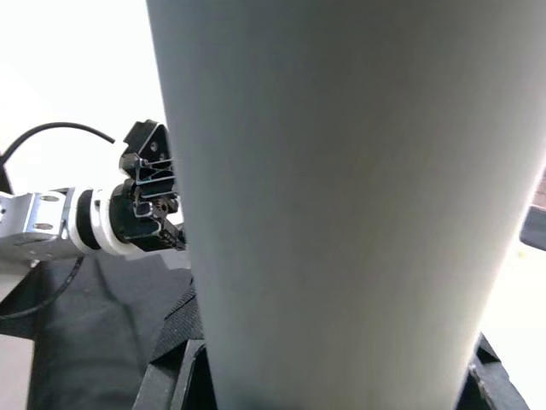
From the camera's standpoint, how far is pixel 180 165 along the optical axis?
2.04 inches

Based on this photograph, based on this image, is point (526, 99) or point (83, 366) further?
point (83, 366)

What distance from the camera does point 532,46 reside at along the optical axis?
1.43 inches

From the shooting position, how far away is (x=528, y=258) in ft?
1.388

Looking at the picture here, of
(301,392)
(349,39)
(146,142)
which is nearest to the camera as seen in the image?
(349,39)

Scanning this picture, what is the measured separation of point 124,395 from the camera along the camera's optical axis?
11.12 inches

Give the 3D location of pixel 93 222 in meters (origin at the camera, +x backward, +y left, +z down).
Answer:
(-0.264, 0.137, 0.017)

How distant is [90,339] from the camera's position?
0.333m

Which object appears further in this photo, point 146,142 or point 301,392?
point 146,142

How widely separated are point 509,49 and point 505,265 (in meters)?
0.034

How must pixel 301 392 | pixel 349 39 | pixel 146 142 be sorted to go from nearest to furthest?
pixel 349 39, pixel 301 392, pixel 146 142

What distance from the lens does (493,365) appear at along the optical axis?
0.213 feet

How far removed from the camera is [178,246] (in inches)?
11.02

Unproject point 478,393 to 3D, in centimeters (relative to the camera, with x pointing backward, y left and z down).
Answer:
(-6.1, -3.7, 3.4)

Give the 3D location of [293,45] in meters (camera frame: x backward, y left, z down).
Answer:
(-0.037, -0.002, -0.016)

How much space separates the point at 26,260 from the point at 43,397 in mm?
116

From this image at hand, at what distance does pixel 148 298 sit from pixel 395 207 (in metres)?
0.393

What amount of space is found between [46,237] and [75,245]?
22 mm

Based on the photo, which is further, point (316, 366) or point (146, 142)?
point (146, 142)

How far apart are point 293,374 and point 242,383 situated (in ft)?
0.036

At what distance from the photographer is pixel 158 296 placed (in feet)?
1.279

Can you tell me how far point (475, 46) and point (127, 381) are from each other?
0.342 m

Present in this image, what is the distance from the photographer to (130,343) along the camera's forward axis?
0.329m
